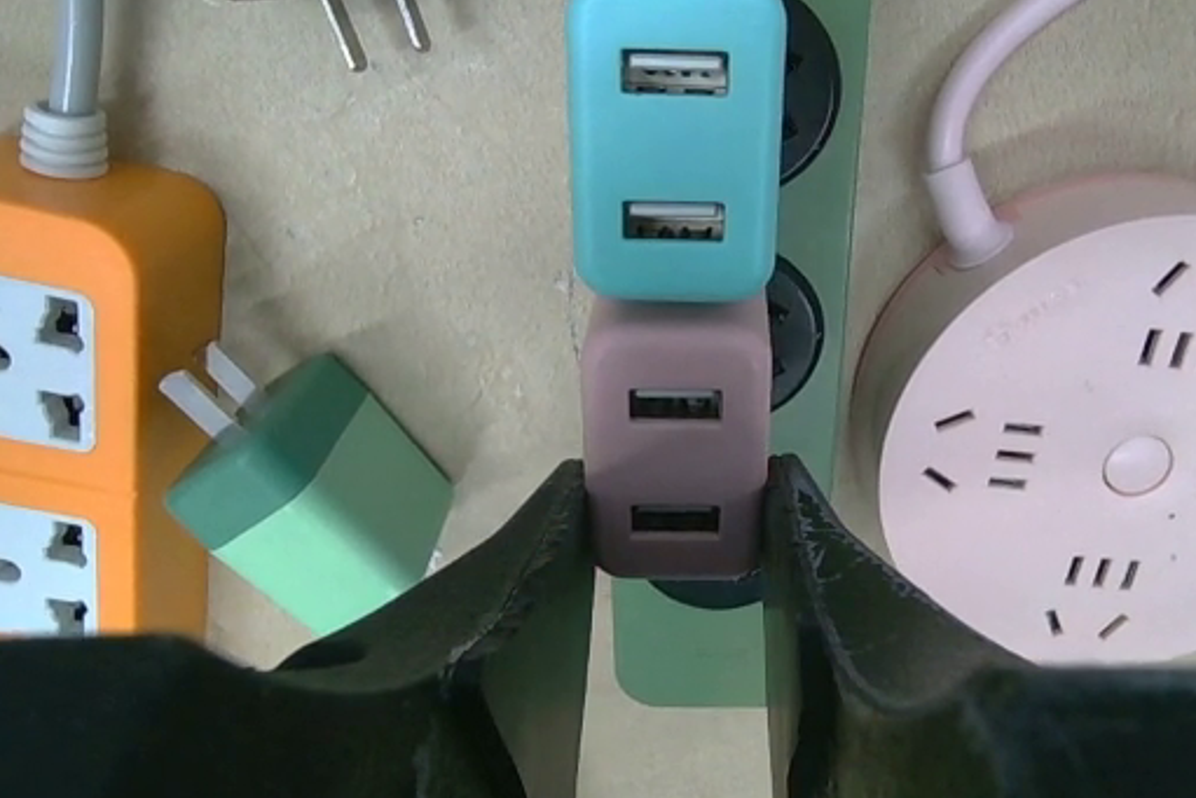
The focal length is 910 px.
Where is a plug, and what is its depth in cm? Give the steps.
Location: (672, 50)
Edges: (572, 135), (780, 135)
Apparent size = 780 - 572 = 208 px
Physical size ≈ 2.5 cm
Distance = focal length * physical size / apparent size = 910 * 2.5 / 208 = 10.9 cm
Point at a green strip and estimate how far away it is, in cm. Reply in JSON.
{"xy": [679, 658], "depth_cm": 20.0}
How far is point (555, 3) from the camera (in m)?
0.173
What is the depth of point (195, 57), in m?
0.174
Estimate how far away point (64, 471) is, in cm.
17.4
